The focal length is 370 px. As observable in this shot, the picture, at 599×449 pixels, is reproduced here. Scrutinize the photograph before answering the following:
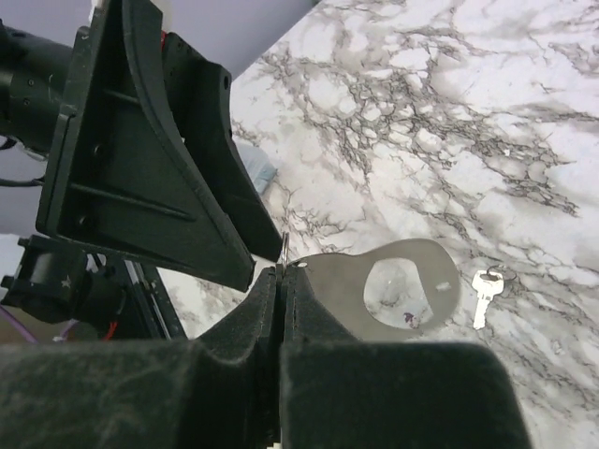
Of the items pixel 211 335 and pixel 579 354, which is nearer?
pixel 211 335

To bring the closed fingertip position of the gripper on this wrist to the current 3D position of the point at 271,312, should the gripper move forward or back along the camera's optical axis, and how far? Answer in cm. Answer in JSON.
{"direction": "back", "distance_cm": 5.6}

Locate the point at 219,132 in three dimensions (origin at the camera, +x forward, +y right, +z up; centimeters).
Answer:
(21.7, -4.9, 5.6)

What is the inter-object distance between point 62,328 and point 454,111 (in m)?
0.62

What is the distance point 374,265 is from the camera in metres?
0.38

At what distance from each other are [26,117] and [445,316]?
0.33 m

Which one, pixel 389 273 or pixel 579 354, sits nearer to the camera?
pixel 579 354

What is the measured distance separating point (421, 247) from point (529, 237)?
0.09 meters

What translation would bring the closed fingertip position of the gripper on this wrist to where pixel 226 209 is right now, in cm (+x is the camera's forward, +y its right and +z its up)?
(6.9, -3.9, 3.0)

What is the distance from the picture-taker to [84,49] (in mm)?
135

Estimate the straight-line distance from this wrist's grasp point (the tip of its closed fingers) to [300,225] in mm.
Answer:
295

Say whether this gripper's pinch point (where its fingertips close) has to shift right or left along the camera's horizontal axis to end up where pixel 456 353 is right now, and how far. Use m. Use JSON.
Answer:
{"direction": "right", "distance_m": 0.019}

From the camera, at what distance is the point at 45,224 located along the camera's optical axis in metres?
0.14

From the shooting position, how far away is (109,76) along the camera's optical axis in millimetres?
141

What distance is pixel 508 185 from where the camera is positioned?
0.36 m

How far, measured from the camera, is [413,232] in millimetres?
377

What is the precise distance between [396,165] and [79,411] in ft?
1.39

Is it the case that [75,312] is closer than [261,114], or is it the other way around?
[75,312]

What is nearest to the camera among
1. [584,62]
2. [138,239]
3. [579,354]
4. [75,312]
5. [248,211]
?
[138,239]

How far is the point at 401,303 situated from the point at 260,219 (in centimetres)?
19.2

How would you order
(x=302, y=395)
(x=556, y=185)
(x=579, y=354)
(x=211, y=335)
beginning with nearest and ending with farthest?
(x=302, y=395)
(x=211, y=335)
(x=579, y=354)
(x=556, y=185)

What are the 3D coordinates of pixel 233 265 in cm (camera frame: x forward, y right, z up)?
(15.5, -2.9, -1.6)

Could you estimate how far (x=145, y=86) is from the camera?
0.454 ft

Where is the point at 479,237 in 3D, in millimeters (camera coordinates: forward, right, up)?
(345, 168, -9)

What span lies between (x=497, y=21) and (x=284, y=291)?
1.673 ft

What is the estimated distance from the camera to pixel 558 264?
306mm

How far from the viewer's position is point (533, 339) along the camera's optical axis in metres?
0.29
